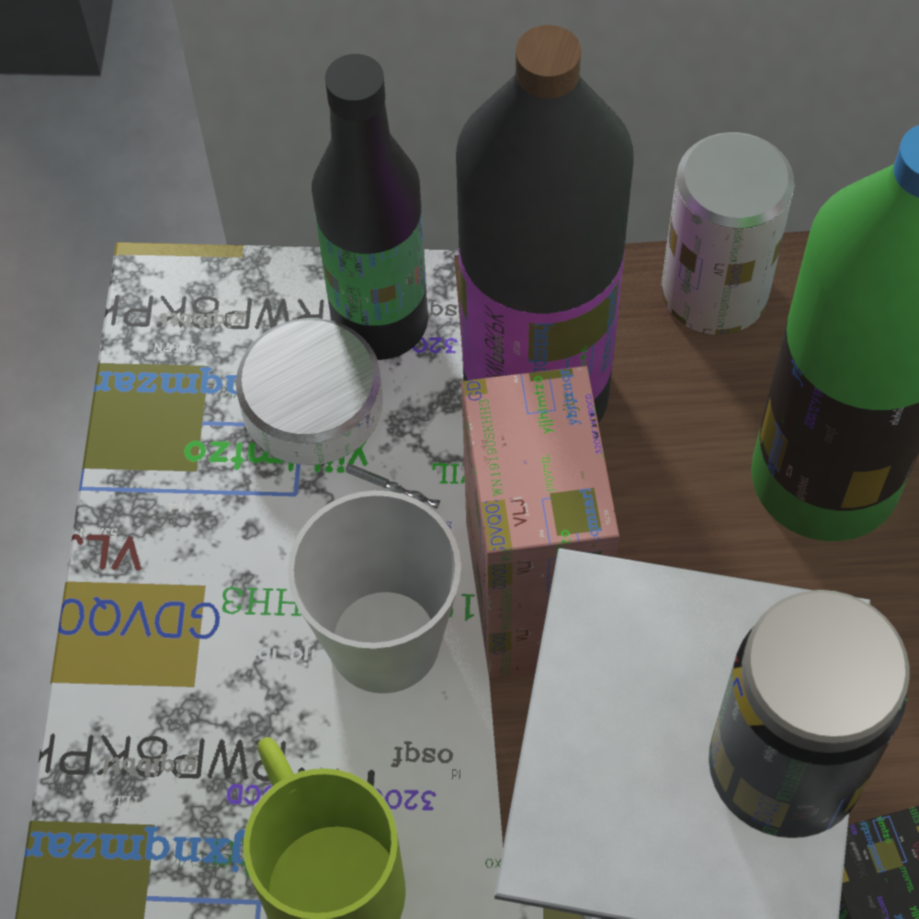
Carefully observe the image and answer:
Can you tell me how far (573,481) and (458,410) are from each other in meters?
0.22

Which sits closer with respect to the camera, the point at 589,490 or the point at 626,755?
the point at 626,755

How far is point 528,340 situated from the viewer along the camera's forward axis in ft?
3.31

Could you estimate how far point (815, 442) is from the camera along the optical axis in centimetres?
100.3

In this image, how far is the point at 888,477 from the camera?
103.0 centimetres

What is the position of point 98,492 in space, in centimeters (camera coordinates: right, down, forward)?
(-21.2, 1.9, 111.7)

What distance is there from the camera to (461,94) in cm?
150.1

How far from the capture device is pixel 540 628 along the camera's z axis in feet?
3.29

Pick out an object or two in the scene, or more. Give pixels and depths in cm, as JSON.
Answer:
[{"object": "cup", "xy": [377, 586], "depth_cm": 107.3}, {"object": "jar", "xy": [808, 712], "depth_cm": 71.6}]

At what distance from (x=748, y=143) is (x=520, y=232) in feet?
0.70

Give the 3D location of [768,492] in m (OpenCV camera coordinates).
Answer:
(0.177, 0.019, 1.086)

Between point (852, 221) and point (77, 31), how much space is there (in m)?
1.59

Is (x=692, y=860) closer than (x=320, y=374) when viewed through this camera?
Yes

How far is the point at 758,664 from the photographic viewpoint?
2.379 ft

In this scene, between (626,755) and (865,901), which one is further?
(865,901)

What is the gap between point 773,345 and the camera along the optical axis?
115.5 centimetres

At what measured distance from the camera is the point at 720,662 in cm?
85.7

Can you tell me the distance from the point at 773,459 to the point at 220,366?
0.34m
